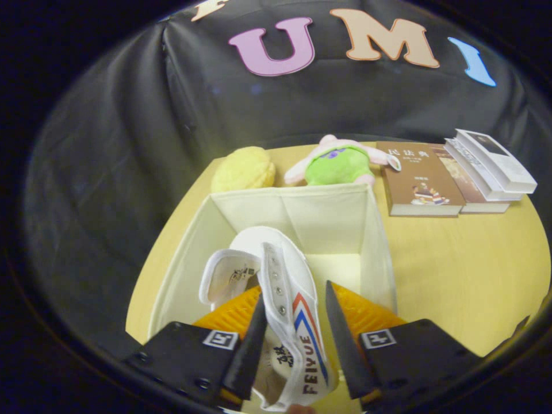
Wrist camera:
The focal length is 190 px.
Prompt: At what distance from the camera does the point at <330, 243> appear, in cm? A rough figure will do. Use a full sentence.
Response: The depth of the point at <330, 243> is 27 cm.

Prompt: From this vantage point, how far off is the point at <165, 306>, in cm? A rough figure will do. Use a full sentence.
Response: The distance between the camera and the point at <165, 306> comes out to 14 cm.

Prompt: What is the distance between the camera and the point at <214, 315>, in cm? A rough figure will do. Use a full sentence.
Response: Along the camera's viewing axis, the point at <214, 315> is 9 cm out.

